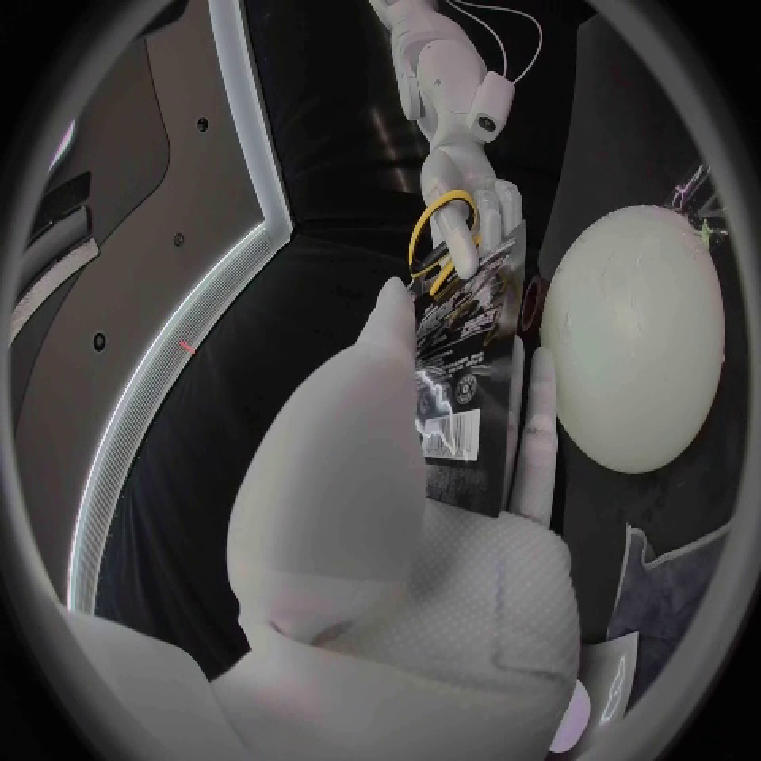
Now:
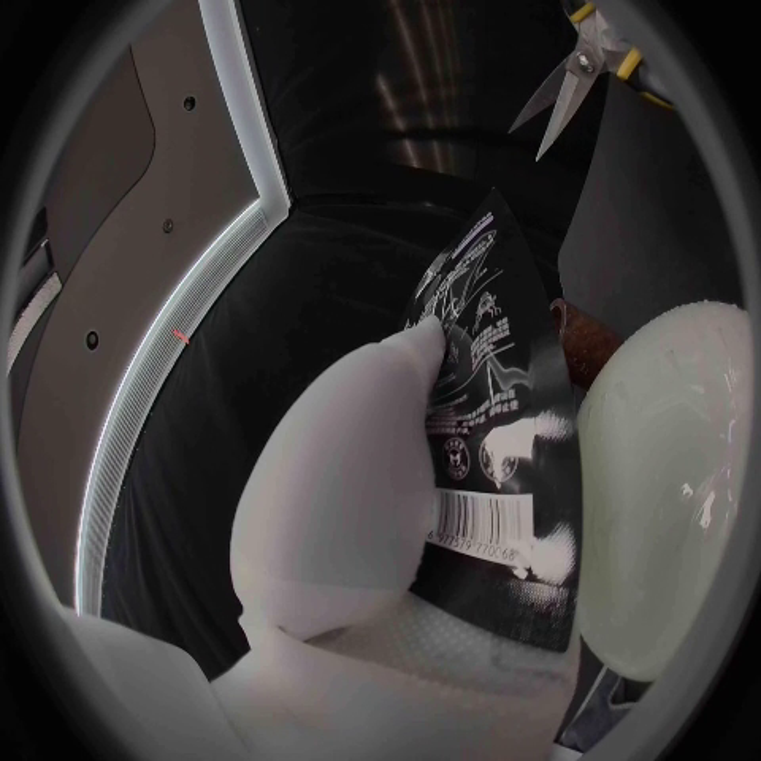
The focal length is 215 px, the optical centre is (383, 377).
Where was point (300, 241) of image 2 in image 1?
[303, 262]
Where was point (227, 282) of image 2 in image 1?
[232, 299]
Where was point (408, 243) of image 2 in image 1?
[403, 260]
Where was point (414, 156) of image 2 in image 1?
[405, 182]
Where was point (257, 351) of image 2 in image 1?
[265, 358]
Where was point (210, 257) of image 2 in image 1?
[216, 274]
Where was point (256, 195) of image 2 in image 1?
[261, 218]
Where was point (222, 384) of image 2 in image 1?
[230, 390]
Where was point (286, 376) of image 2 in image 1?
[294, 379]
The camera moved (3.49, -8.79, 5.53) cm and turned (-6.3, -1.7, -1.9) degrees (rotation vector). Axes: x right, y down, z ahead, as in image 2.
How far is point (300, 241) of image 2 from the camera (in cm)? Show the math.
Same point in image 1: (303, 262)
Lens distortion: too large to triangulate
Estimated depth ~ 104.9 cm
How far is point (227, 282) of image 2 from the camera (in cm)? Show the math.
Same point in image 1: (232, 299)
Lens distortion: too large to triangulate
Estimated depth ~ 101.6 cm
